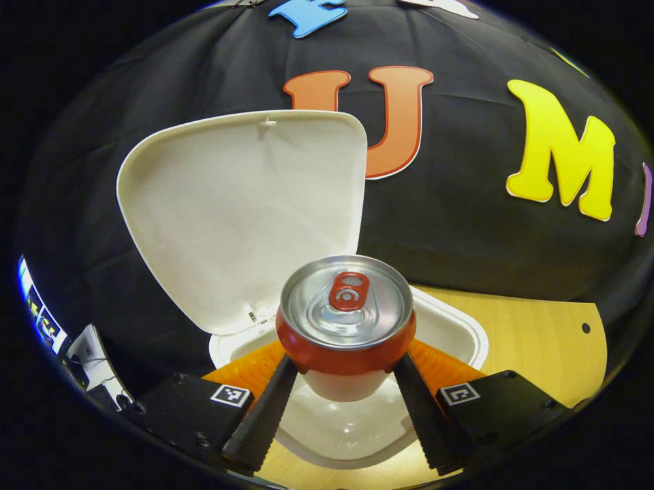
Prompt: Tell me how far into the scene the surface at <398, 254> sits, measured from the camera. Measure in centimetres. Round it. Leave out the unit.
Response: 45

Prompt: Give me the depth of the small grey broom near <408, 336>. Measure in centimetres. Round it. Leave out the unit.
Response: not in the image

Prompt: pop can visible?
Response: yep

